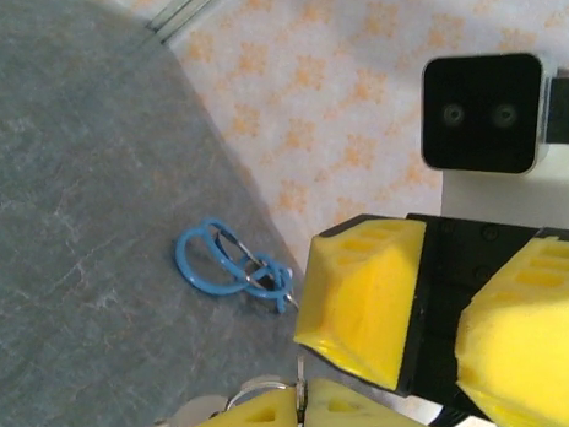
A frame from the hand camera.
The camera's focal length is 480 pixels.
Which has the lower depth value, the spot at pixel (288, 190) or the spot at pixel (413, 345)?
the spot at pixel (413, 345)
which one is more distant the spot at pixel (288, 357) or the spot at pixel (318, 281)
the spot at pixel (288, 357)
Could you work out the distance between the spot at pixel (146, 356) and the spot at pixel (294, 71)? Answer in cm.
50.6 cm
